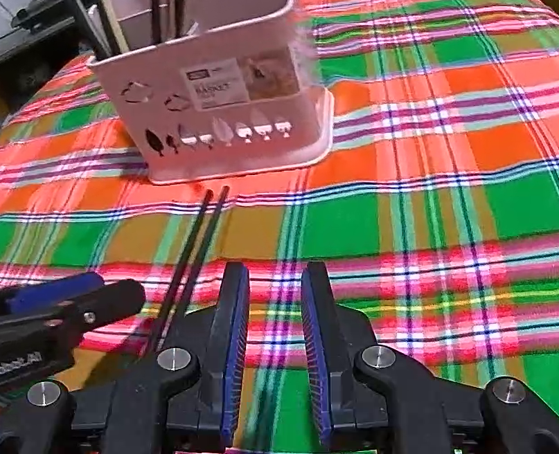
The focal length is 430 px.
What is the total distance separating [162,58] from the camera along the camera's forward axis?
0.798 feet

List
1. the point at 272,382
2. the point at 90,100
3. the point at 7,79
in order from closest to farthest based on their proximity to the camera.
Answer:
the point at 272,382, the point at 90,100, the point at 7,79

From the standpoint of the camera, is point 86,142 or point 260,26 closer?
point 260,26

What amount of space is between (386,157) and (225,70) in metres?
0.118

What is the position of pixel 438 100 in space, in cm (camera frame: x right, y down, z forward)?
(12.0, -9.2, 29.5)

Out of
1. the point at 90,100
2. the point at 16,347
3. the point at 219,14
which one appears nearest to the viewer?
the point at 16,347

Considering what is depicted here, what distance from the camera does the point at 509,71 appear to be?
0.292 metres

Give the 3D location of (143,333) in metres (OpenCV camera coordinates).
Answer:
(-0.077, 0.063, 0.232)

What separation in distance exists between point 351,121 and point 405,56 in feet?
0.335

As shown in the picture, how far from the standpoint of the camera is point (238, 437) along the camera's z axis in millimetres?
177

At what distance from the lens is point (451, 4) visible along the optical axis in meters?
0.395

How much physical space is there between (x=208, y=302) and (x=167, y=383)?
160 millimetres

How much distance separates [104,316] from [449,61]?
0.323 m

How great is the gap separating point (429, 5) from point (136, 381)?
0.468 m

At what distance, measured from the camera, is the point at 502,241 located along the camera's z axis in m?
0.203

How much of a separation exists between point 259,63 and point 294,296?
5.37 inches

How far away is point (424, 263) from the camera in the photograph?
0.694ft

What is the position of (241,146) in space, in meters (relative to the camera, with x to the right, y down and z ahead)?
(-0.027, -0.056, 0.294)

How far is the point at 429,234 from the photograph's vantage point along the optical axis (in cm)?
22.3

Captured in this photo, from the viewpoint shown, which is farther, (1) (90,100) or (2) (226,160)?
(1) (90,100)

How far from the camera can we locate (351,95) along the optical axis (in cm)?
33.3

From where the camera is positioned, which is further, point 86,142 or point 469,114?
point 86,142

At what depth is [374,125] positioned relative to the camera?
0.981 ft
